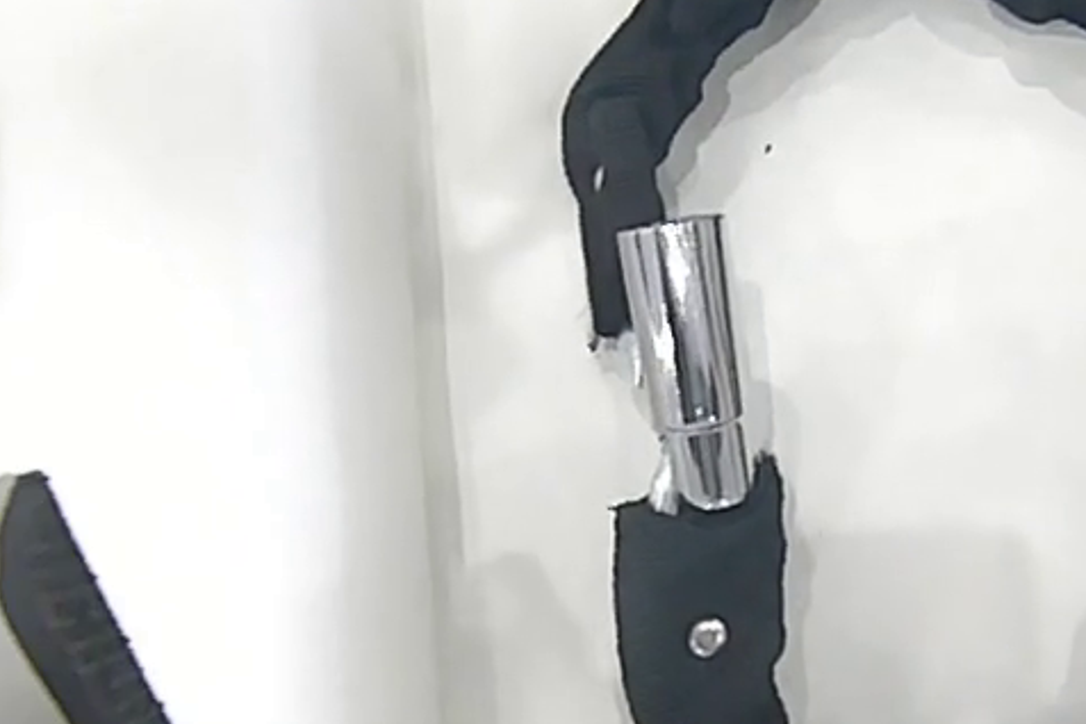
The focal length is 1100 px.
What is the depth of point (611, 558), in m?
0.217
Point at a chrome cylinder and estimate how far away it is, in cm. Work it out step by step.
Location: (690, 365)
Edges: (667, 219), (716, 509)
Apparent size = √((716 − 667)² + (509 − 219)²) = 294 px
Real size ≈ 5.0 cm
Depth = focal length × real size / apparent size = 1100 × 5.0 / 294 = 18.7 cm
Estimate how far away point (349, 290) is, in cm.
19.9
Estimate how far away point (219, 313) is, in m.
0.199
